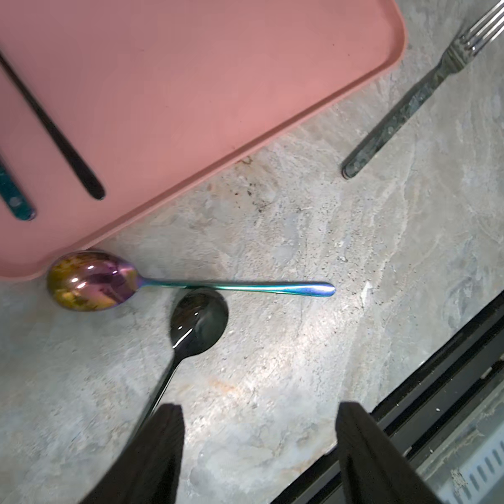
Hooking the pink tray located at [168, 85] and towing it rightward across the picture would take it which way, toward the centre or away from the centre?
toward the centre
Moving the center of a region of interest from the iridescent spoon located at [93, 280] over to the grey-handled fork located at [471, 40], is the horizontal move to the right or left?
right
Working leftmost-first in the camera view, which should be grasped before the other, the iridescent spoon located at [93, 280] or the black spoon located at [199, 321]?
the iridescent spoon
